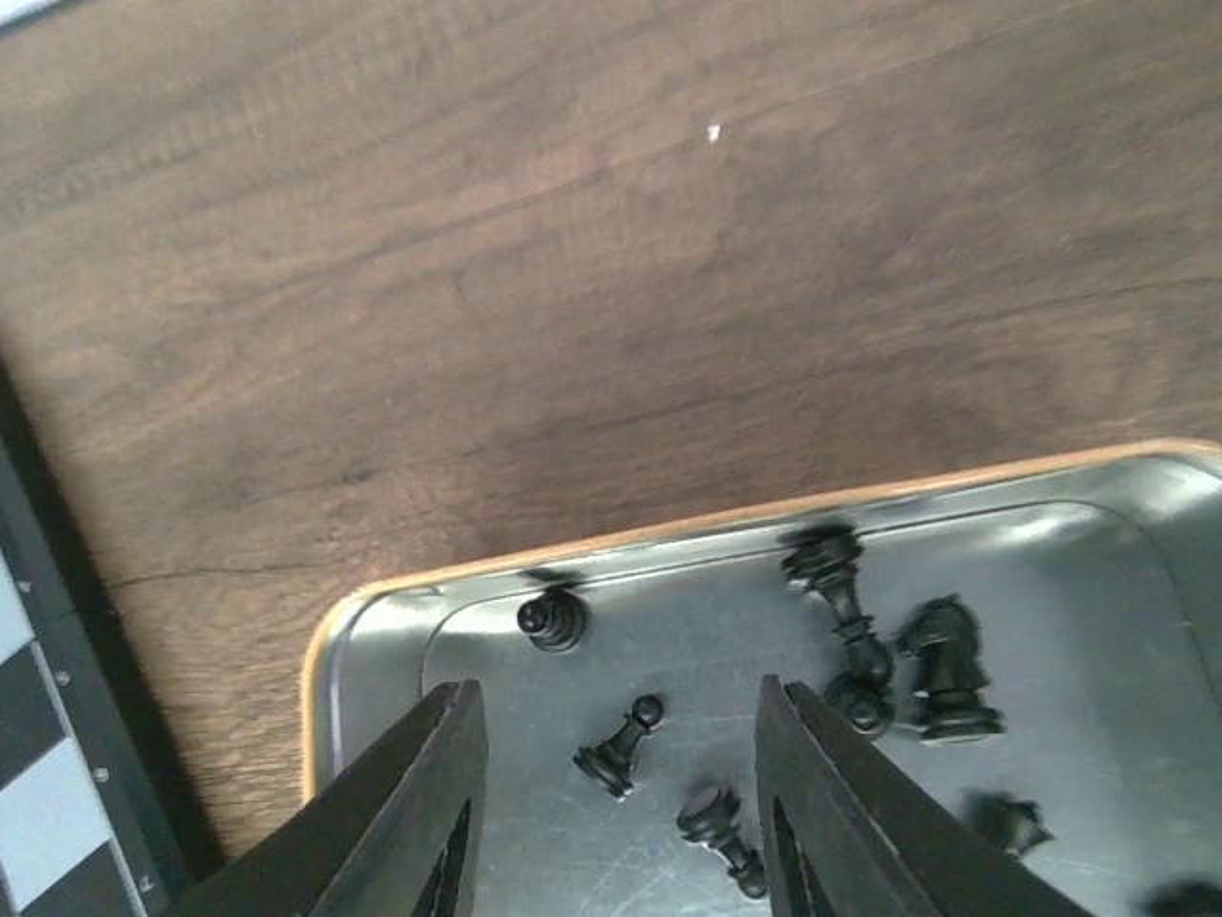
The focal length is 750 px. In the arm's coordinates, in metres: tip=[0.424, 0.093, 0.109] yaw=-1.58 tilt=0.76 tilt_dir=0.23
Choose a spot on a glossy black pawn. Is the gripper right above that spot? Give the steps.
Glossy black pawn: at (604, 763)
Going straight down, the gripper lands at: (702, 709)
Error right in the picture ≈ -0.021 m
Error up in the picture ≈ -0.012 m
Picture right, in the arm's axes = (cos(yaw), sin(yaw)) = (cos(-1.58), sin(-1.58)) = (-0.009, -1.000)
Picture up, in the arm's axes = (-sin(yaw), cos(yaw)) = (1.000, -0.009)
Move = error right × picture right + error up × picture up = -0.021 × (-0.009, -1.000) + (-0.012) × (1.000, -0.009) = (-0.012, 0.021) m
Goal = tip + move = (0.424, 0.093) + (-0.012, 0.021) = (0.412, 0.114) m
Length of the move = √((-0.012)² + 0.021²) = 0.024 m
Lined up (within 0.02 m)? 0.024 ≥ 0.02, so no
